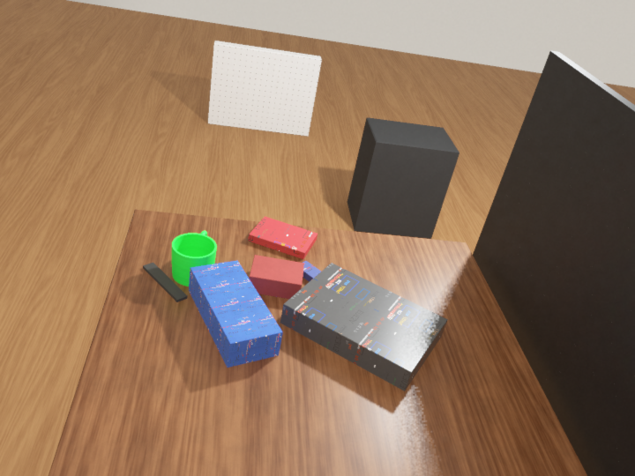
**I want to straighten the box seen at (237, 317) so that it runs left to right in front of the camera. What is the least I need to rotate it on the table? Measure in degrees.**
63

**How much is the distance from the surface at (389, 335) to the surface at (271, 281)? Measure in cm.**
25

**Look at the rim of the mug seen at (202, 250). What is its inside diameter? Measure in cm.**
8

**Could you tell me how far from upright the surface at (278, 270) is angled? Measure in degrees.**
90

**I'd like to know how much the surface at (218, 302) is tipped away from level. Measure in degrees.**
0

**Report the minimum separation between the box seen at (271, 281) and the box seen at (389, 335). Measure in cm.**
1

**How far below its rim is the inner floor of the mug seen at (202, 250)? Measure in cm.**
6

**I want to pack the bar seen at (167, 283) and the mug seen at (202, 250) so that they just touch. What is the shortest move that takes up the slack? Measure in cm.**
1

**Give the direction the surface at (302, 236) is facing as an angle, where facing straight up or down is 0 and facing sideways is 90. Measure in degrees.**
0

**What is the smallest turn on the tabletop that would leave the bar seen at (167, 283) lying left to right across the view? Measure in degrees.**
47

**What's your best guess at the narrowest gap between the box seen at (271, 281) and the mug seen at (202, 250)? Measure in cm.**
7

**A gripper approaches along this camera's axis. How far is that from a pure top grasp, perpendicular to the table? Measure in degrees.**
58

